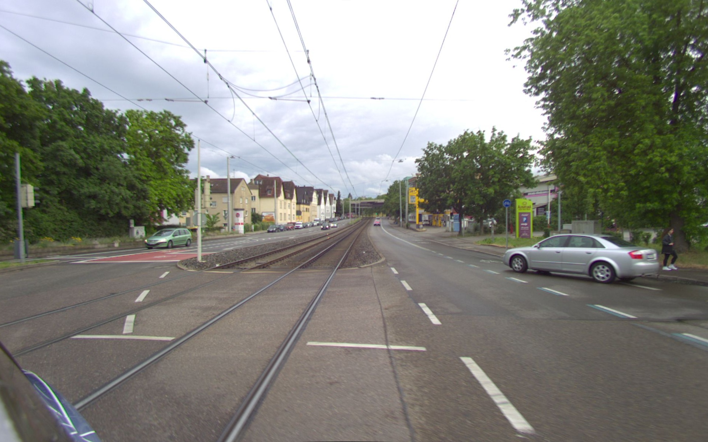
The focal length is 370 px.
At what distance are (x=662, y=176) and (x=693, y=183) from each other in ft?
4.40

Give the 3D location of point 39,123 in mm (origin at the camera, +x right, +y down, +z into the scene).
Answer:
(-22043, -6651, 26214)

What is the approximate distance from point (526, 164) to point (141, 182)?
3912cm

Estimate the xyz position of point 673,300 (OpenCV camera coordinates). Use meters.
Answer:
(6.67, 1.61, 7.54)

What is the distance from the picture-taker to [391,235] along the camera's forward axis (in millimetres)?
52226

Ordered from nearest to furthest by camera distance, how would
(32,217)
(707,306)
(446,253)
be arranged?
(707,306) → (446,253) → (32,217)

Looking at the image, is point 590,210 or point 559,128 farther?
point 590,210

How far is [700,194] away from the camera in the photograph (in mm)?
13498

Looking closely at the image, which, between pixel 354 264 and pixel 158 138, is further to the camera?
pixel 158 138

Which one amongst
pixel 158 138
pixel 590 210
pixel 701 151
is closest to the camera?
pixel 701 151

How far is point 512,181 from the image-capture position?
40.8m

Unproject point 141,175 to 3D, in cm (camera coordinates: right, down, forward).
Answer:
(-2095, -437, 3720)

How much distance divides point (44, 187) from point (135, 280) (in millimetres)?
26180

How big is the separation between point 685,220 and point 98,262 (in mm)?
23567

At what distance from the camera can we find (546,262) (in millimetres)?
11977

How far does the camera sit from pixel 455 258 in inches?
668

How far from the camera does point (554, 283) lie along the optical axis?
9714mm

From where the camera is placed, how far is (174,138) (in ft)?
129

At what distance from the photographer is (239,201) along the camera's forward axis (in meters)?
79.3

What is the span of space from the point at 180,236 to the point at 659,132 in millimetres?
29886

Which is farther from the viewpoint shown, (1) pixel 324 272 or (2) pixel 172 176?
(2) pixel 172 176

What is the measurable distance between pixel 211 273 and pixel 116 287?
2.74 m

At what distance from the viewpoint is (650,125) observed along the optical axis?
13429mm
